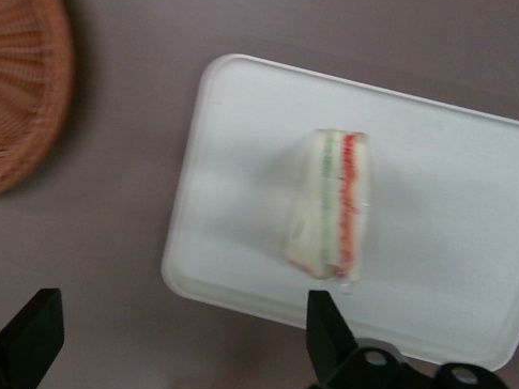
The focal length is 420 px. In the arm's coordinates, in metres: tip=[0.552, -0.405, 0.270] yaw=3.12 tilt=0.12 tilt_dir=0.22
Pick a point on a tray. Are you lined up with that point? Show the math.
Tray: pixel (462, 252)
Where the gripper would land: (236, 162)
Offset right in the image ≈ 0.228 m
Offset up in the image ≈ -0.092 m
Image right, in the arm's axes = (cos(yaw), sin(yaw)) = (cos(3.12), sin(3.12)) = (-1.000, 0.022)
Image up, in the arm's axes = (-sin(yaw), cos(yaw)) = (-0.022, -1.000)
Move = offset right · image right + offset up · image up = 0.228 · (-1.000, 0.022) + (-0.092) · (-0.022, -1.000) = (-0.226, 0.097) m
Goal = tip + move = (0.552, -0.405) + (-0.226, 0.097) = (0.326, -0.308) m
Length of the move = √((-0.226)² + 0.097²) = 0.246 m
Lined up (within 0.02 m)? 0.246 ≥ 0.02, so no
